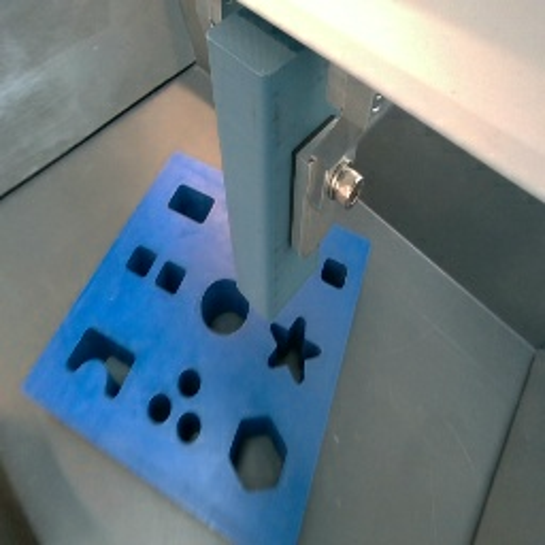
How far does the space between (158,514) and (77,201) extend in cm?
29.0

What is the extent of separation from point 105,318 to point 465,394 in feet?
1.121

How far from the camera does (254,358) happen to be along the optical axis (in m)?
0.277

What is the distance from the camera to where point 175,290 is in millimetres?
334

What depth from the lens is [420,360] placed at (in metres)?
0.335

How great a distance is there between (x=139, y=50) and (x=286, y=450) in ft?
1.503

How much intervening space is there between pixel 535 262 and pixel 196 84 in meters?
0.461

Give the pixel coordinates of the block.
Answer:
[254, 130]

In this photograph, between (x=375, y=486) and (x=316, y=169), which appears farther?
(x=375, y=486)

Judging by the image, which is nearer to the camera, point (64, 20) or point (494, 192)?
point (494, 192)

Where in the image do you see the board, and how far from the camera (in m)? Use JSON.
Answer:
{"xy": [128, 343], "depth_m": 0.278}

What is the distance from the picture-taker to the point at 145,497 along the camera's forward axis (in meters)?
0.276

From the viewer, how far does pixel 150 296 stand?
29.7 cm

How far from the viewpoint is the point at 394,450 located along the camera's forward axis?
29.9cm

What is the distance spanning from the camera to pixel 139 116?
472mm

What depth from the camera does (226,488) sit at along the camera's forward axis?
23.6cm

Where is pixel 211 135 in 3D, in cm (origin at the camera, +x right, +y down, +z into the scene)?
(-7.6, -14.3, 46.0)

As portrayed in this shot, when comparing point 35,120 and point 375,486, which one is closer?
point 375,486

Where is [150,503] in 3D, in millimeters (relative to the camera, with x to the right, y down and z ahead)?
(-97, 145, 274)
